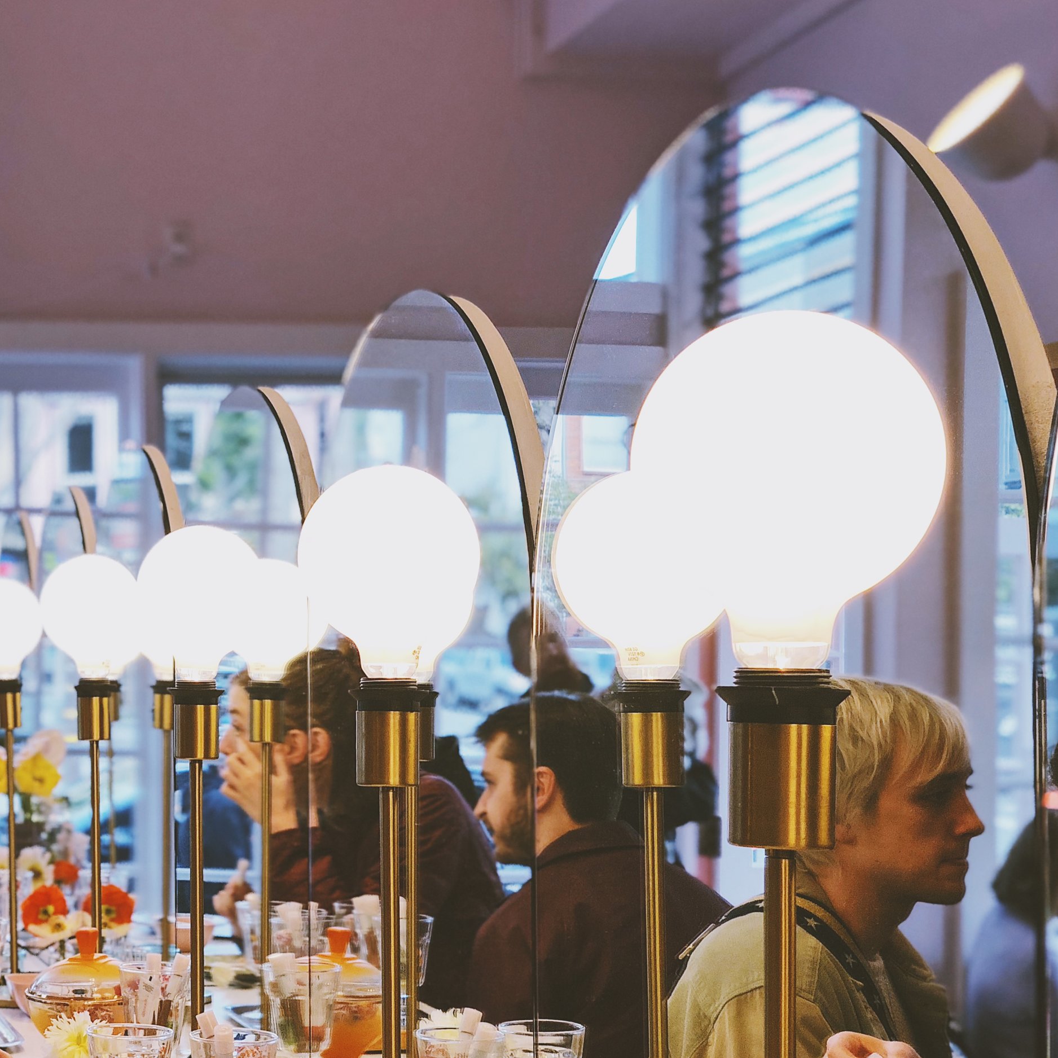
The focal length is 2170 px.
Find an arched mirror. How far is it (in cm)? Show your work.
Pixel: (464, 641)
Edge pixels: (413, 1041), (436, 297)
Apparent size = sqrt((436 - 413)^2 + (1041 - 297)^2) = 744 px
Physical size: about 71.8 cm
Distance from the camera = focal length * physical size / apparent size = 2170 * 71.8 / 744 = 209.4 cm
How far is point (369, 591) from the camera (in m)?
1.77
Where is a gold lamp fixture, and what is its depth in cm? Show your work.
Pixel: (192, 669)
Edge pixels: (192, 525), (192, 1024)
Apparent size = 1024 - 525 = 499 px
Physical size: about 52.0 cm
Distance from the camera = focal length * physical size / apparent size = 2170 * 52.0 / 499 = 226.1 cm
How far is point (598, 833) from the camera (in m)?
1.81
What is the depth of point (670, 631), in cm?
163.3
